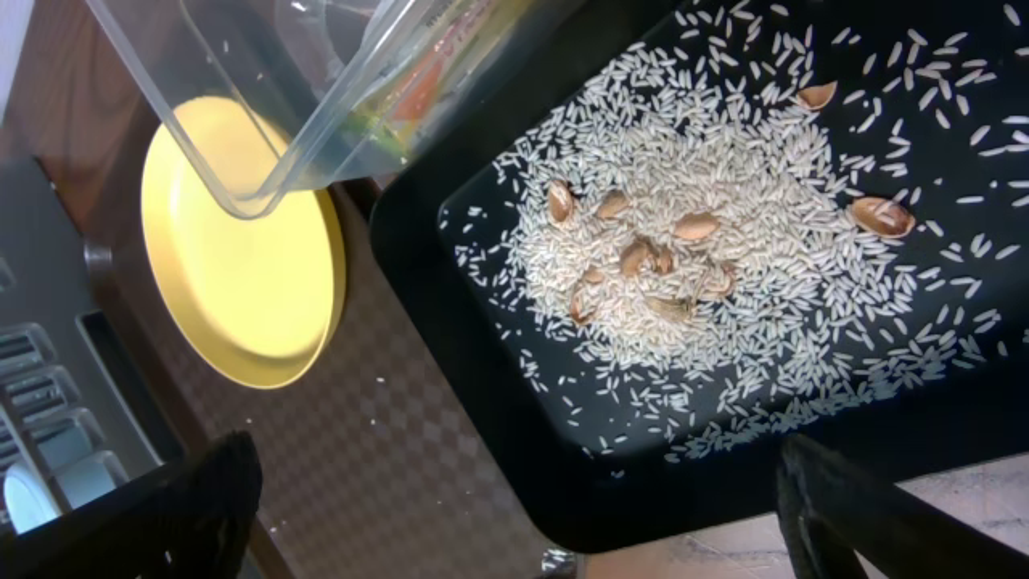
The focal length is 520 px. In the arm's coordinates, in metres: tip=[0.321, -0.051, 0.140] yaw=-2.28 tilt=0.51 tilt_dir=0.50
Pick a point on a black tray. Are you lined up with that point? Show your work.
Black tray: pixel (944, 427)
Where the gripper would land: (670, 292)
Error right in the image ≈ 0.096 m
Error up in the image ≈ -0.034 m
Image right, in the arm's axes = (cos(yaw), sin(yaw)) = (cos(-2.28), sin(-2.28)) = (-0.651, -0.759)
Image up, in the arm's axes = (-sin(yaw), cos(yaw)) = (0.759, -0.651)
Move = error right · image right + error up · image up = 0.096 · (-0.651, -0.759) + (-0.034) · (0.759, -0.651) = (-0.088, -0.051) m
New position = tip + move = (0.321, -0.051) + (-0.088, -0.051) = (0.233, -0.102) m
Length of the move = √((-0.088)² + (-0.051)²) = 0.102 m
Lined up (within 0.02 m)? 0.102 ≥ 0.02, so no
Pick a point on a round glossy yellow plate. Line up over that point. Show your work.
Round glossy yellow plate: pixel (251, 274)
Where the gripper would land: (670, 292)
Error right in the image ≈ -0.275 m
Error up in the image ≈ -0.024 m (as if seen from straight overhead; perspective puts the point's pixel above the landing spot)
Image right, in the arm's axes = (cos(yaw), sin(yaw)) = (cos(-2.28), sin(-2.28)) = (-0.651, -0.759)
Image up, in the arm's axes = (-sin(yaw), cos(yaw)) = (0.759, -0.651)
Move = error right · image right + error up · image up = -0.275 · (-0.651, -0.759) + (-0.024) · (0.759, -0.651) = (0.161, 0.224) m
New position = tip + move = (0.321, -0.051) + (0.161, 0.224) = (0.482, 0.173) m
Length of the move = √(0.161² + 0.224²) = 0.276 m
Lined up before moving (within 0.02 m)? 0.276 ≥ 0.02, so no
